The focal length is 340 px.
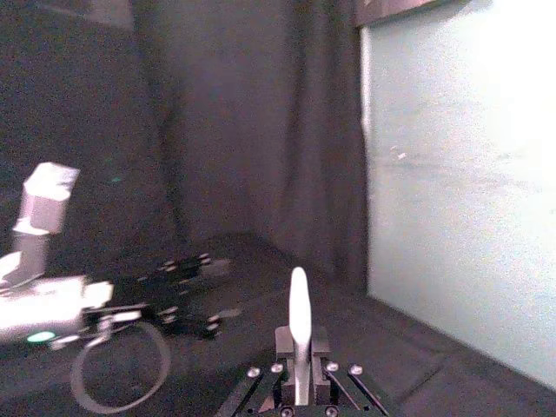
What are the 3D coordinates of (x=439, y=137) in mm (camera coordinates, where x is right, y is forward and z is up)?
(342, 719, 151)

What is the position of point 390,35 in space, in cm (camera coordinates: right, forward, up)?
(25.3, 76.1, 39.0)

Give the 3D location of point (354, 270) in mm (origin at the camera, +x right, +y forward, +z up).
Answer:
(211, 932, -167)

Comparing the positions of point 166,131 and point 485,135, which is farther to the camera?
point 166,131

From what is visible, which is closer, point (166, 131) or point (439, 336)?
point (439, 336)

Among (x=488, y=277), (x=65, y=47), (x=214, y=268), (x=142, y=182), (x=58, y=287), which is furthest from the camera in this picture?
(x=142, y=182)

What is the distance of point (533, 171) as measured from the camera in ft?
1.94

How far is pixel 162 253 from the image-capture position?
0.81m

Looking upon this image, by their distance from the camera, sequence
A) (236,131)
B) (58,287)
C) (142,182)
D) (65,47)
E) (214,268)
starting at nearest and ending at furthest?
1. (58,287)
2. (214,268)
3. (65,47)
4. (142,182)
5. (236,131)

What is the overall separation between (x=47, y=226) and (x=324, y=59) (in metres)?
0.72

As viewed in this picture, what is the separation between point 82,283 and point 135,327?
19.3cm

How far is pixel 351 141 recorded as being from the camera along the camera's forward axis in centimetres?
85.3

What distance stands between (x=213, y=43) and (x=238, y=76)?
88 millimetres

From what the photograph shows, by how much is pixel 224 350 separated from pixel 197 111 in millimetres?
537

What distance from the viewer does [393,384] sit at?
374mm

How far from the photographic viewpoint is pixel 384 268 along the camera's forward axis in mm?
923

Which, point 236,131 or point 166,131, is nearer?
point 166,131

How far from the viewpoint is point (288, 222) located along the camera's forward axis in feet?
3.04

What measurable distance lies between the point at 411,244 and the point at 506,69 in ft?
1.37

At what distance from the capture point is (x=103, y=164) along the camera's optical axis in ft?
2.36

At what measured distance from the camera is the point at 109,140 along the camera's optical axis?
711mm

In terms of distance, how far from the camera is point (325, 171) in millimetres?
892

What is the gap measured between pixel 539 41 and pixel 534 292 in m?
0.44
